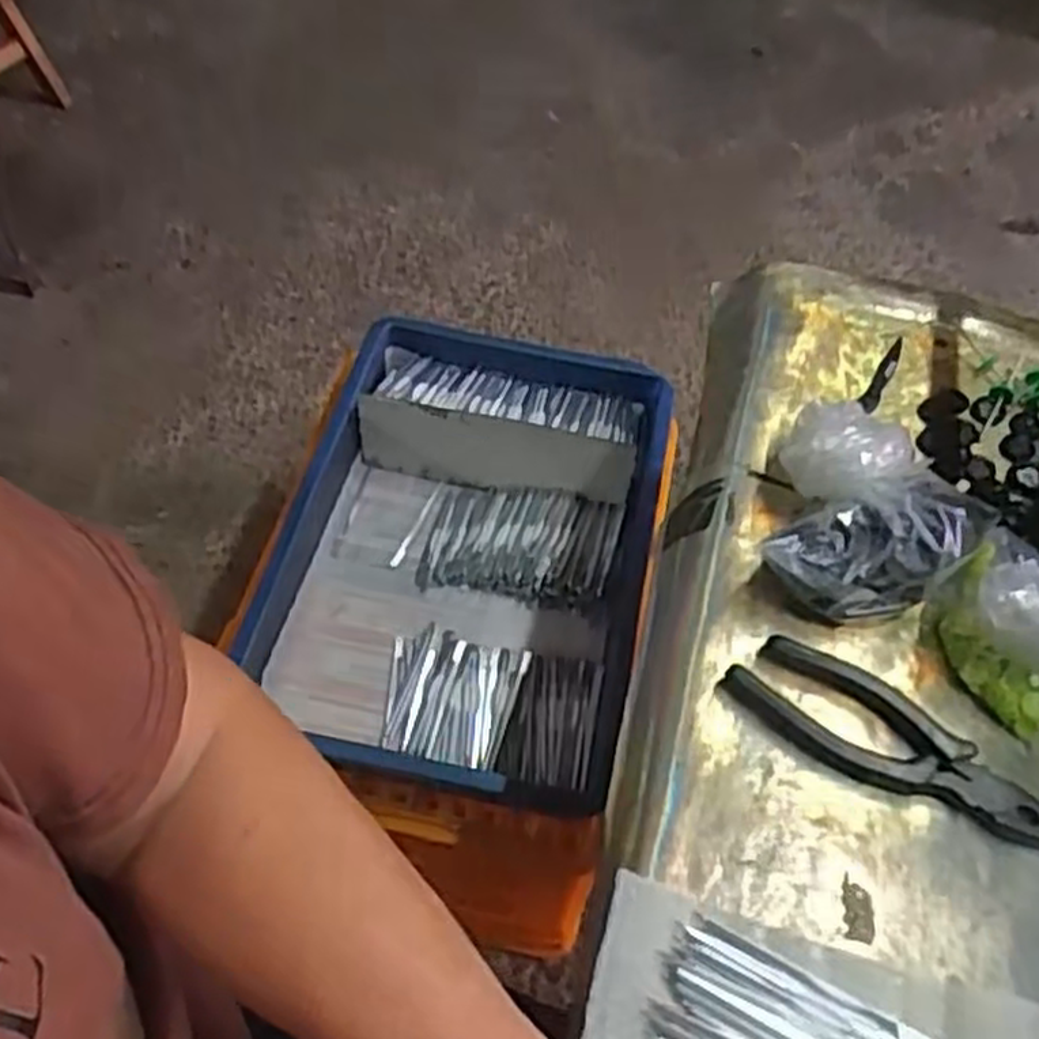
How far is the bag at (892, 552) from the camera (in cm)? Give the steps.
Endpoints: (771, 573), (997, 515)
Physical span ≈ 12.3 cm
Span in the image = √((997 - 771)² + (573 - 515)²) = 233 px
Focal length ≈ 980 px
Depth = focal length · physical span / span in the image = 980 · 12.3 / 233 = 51.7 cm
